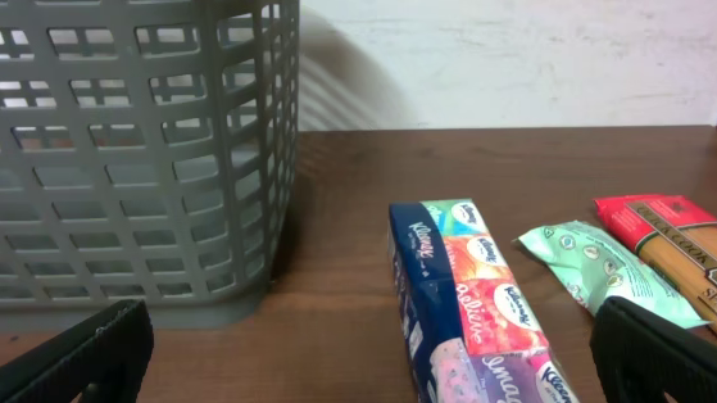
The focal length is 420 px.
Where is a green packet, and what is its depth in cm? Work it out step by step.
Location: (588, 262)
Opposite edges: (587, 310), (633, 254)
Size in pixels = sqrt((633 - 587)^2 + (310 - 254)^2) = 72 px
True size ≈ 5.4 cm
Depth = focal length * true size / size in pixels = 420 * 5.4 / 72 = 31.5 cm
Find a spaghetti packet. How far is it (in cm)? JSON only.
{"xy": [691, 256], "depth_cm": 32.9}
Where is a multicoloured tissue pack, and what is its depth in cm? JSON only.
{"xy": [472, 313], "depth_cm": 24.1}
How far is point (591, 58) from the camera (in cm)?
58.4
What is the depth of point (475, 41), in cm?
56.8
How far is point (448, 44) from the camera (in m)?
0.569
